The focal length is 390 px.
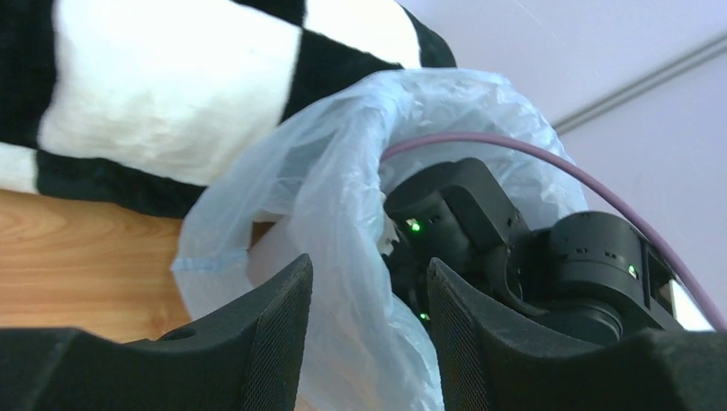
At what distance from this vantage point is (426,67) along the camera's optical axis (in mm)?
435

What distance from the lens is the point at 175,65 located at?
259 millimetres

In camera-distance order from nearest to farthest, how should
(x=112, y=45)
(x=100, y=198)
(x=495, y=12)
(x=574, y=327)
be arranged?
1. (x=574, y=327)
2. (x=112, y=45)
3. (x=100, y=198)
4. (x=495, y=12)

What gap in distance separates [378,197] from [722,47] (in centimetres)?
90.0

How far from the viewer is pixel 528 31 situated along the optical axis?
67.0 centimetres

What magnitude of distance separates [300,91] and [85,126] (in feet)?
0.494

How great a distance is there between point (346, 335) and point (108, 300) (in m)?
0.274

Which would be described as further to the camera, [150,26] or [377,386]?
[150,26]

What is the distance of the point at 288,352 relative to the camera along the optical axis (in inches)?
4.10

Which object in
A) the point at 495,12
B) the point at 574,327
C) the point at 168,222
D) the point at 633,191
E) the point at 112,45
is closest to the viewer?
the point at 574,327

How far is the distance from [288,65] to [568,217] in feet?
0.767

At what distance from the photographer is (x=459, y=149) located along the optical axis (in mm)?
287

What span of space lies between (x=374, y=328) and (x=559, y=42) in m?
0.731

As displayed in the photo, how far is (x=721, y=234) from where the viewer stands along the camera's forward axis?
2.226 ft

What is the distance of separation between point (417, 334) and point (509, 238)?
10.3 cm

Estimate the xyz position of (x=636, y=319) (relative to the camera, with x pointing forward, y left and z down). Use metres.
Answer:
(0.202, -0.146, 0.061)

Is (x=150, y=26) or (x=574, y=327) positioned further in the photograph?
(x=150, y=26)

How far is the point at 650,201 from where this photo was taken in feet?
2.536

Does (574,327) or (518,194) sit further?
(518,194)

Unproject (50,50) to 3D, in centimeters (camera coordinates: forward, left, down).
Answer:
(23.2, 18.5, -9.1)

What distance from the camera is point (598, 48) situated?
725 millimetres

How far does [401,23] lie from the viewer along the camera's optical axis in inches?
16.61

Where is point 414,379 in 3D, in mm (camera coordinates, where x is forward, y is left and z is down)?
(160, -21, 73)
